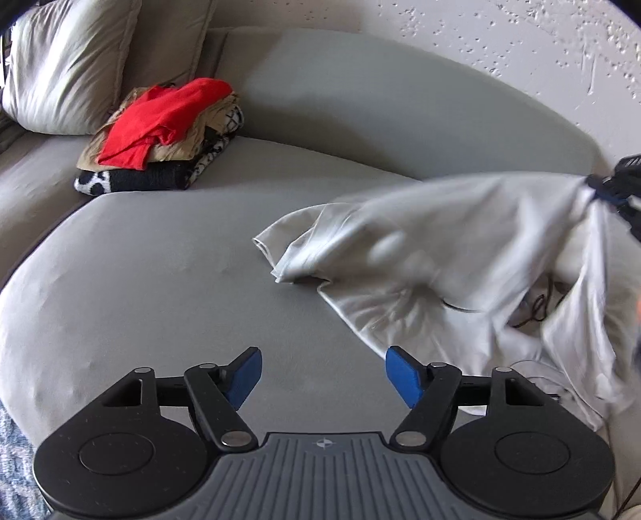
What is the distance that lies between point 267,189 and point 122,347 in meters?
0.281

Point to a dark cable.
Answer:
[537, 308]

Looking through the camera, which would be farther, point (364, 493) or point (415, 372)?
point (415, 372)

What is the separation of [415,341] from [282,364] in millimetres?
119

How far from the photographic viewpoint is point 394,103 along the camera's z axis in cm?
47.6

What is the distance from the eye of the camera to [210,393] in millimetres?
79

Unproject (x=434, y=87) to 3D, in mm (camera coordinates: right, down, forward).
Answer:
(205, -366, 446)

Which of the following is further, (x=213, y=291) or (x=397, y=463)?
(x=213, y=291)

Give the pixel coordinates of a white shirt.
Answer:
[448,256]

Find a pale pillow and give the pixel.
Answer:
(72, 64)

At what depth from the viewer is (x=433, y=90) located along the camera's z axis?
44.9 cm

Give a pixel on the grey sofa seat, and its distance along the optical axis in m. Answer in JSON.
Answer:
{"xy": [160, 280], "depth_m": 0.254}

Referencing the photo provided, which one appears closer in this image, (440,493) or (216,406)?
(440,493)

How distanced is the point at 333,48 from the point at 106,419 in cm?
64.8

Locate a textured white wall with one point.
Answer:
(500, 40)

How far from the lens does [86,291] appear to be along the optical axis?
0.226 m

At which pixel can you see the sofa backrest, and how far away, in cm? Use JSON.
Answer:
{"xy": [400, 95], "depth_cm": 46.8}

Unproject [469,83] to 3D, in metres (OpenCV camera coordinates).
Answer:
(0.274, -0.378, 0.426)

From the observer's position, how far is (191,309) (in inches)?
9.38

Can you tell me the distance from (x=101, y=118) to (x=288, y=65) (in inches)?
16.81

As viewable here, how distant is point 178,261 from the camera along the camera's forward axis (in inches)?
10.85

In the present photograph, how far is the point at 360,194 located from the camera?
1.353 feet

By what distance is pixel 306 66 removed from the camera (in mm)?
483
